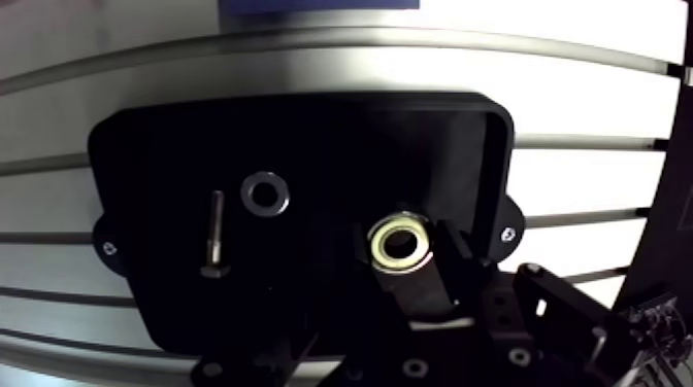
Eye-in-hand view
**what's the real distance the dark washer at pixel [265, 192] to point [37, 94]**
14 cm

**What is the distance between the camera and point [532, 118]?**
18 cm

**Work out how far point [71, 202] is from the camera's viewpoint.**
19 cm

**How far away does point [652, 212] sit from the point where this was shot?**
21 cm

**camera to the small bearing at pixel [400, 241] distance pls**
18 cm

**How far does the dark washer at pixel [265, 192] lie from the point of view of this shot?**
19 cm

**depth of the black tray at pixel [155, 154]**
18 cm

